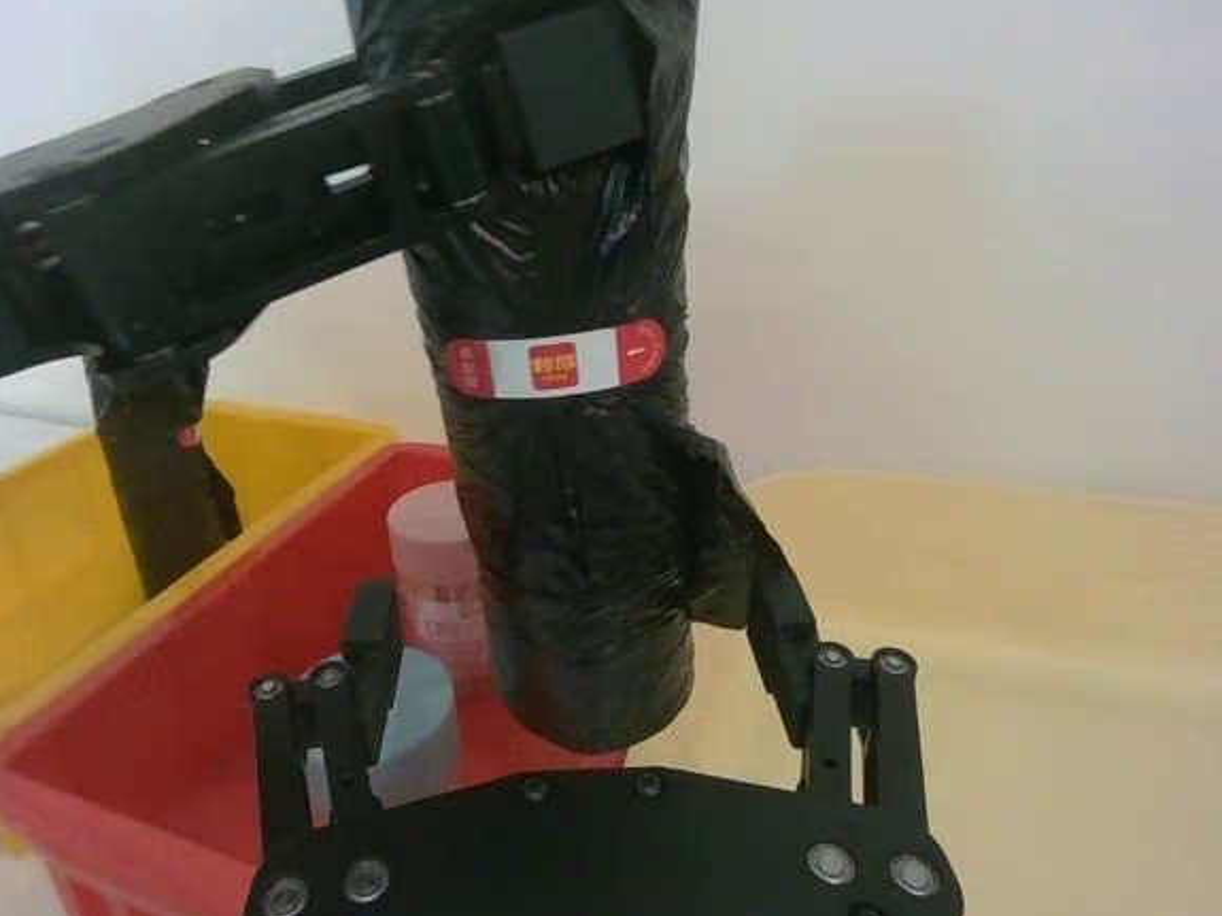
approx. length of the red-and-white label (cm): 4
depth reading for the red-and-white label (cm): 13
